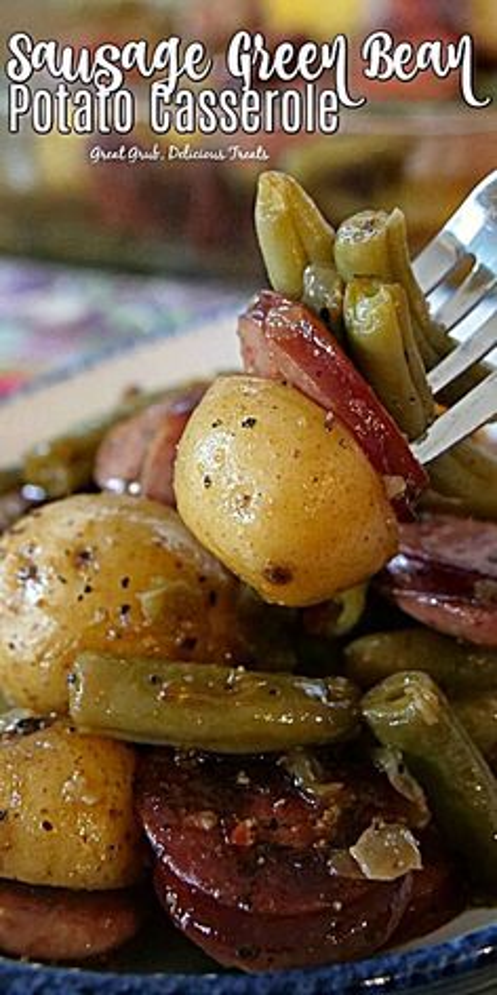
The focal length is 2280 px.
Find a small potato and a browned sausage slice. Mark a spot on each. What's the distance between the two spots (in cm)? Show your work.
Small potato: at (281, 492), depth ≈ 30.0 cm
Browned sausage slice: at (268, 859), depth ≈ 30.2 cm
Gap across the image ≈ 4.8 cm
Depth gap = 30.2 - 30.0 = 0.2 cm
Distance = √(gap across the image² + depth gap²) = √(4.8² + 0.2²) = 4.8 cm
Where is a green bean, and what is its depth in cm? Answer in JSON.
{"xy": [209, 705], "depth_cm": 31.3}
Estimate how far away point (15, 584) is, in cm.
33.8
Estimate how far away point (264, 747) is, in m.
0.313
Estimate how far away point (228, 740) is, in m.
0.312
